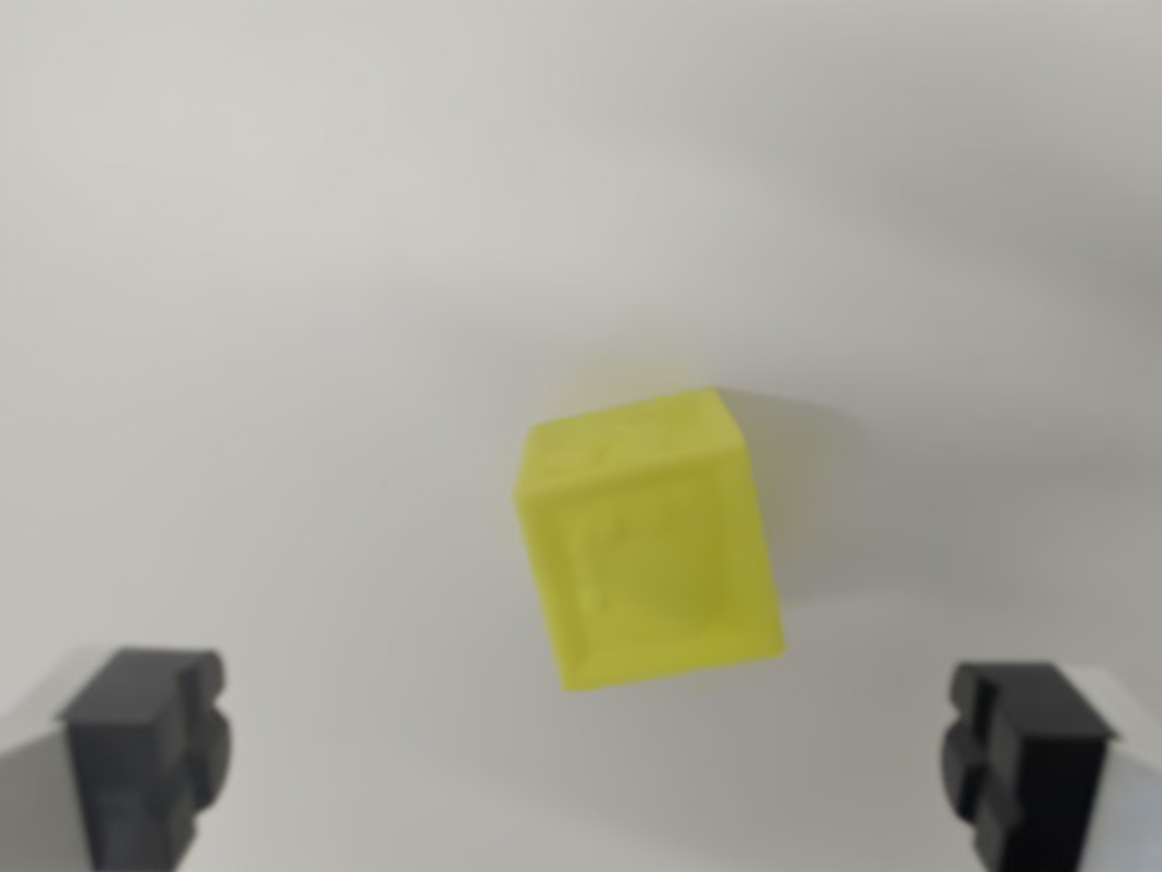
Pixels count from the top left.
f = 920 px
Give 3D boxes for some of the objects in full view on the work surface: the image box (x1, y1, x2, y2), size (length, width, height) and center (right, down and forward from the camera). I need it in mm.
yellow cube: [516, 389, 784, 689]; [57, 53, 49]; [17, 23, 236] mm

